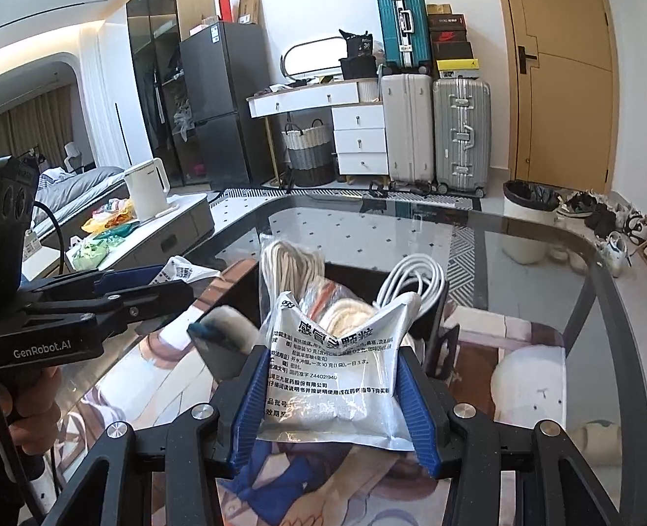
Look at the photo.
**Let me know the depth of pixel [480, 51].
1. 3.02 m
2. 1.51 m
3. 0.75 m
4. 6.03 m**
2

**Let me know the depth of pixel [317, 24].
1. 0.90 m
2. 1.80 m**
2

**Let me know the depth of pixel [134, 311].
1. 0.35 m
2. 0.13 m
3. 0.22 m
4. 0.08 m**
2

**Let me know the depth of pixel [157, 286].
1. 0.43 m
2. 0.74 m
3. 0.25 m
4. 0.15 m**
4

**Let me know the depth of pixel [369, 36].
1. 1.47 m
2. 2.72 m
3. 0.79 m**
1

